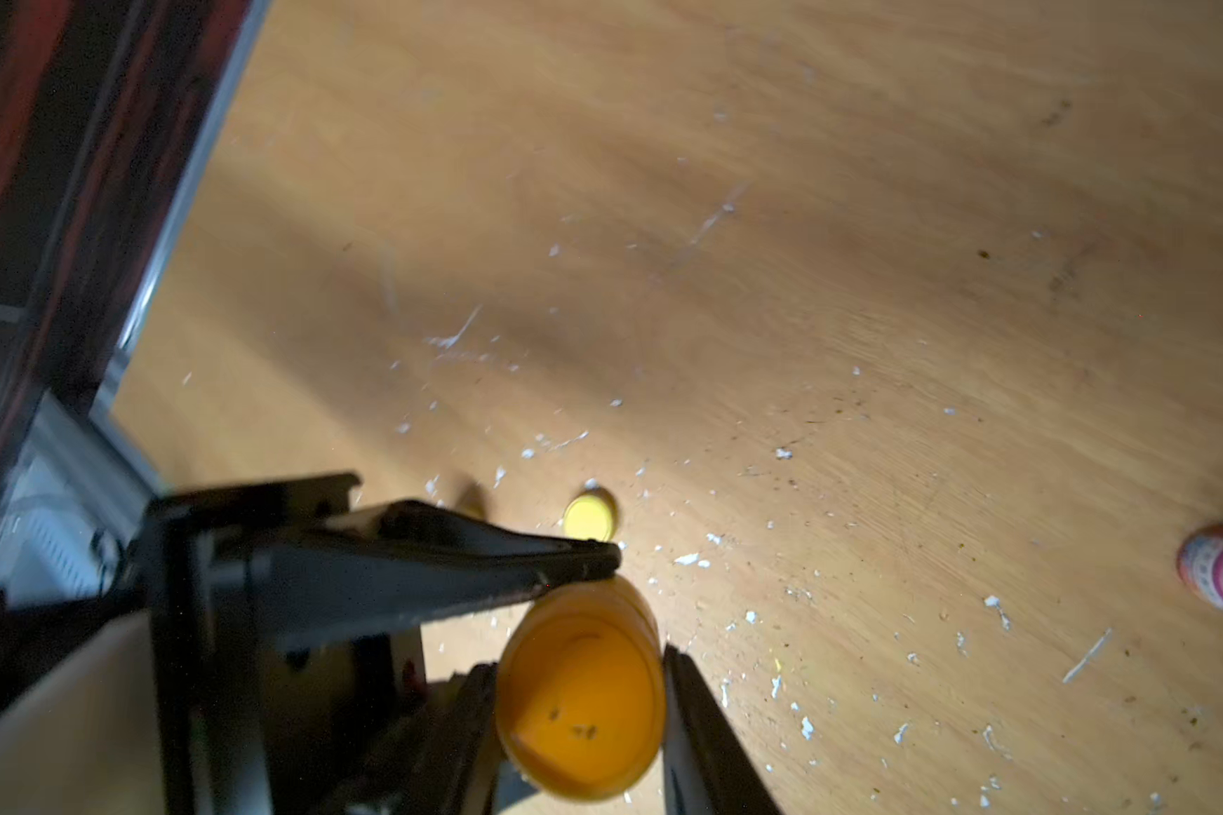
If they were matching objects, which would take up fewer pixels in this wrist-camera shot, the yellow lid at (591, 518) or the orange paint jar at (582, 703)? the yellow lid
Assuming the orange paint jar at (582, 703) and the yellow lid at (591, 518) were identical in real size, which would cover fewer pixels, the yellow lid at (591, 518) or the orange paint jar at (582, 703)? the yellow lid
